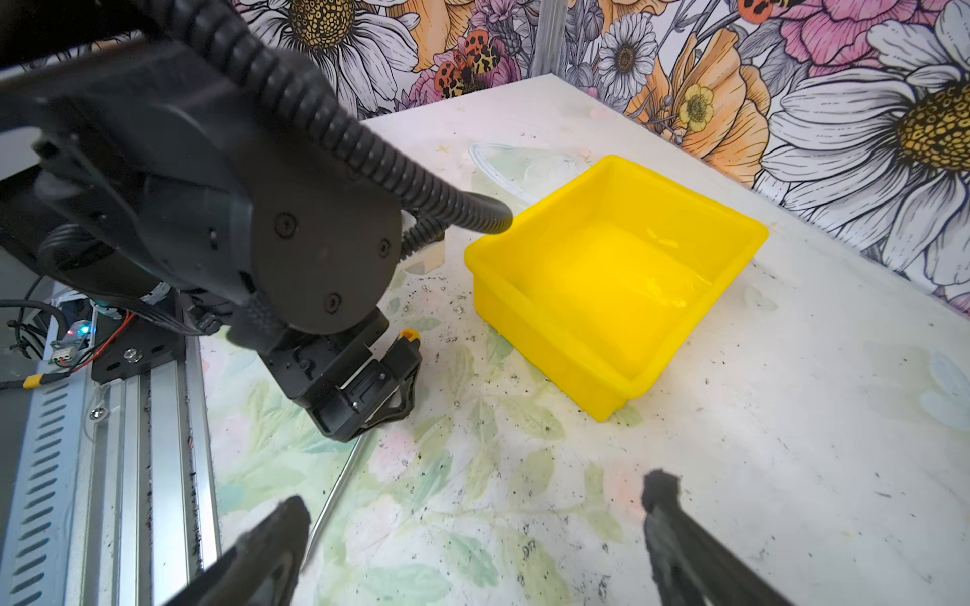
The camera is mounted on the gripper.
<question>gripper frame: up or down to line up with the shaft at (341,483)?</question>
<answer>down</answer>
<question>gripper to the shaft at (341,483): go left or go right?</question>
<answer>left</answer>
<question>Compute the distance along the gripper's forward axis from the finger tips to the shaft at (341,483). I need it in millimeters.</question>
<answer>117</answer>
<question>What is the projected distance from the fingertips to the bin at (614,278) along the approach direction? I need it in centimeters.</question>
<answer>29.4</answer>
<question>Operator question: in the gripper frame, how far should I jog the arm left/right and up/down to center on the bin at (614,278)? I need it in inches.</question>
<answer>6.3 right; 1.8 down</answer>
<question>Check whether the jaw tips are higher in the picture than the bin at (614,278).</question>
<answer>no</answer>
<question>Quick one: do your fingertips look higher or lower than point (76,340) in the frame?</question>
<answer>lower</answer>
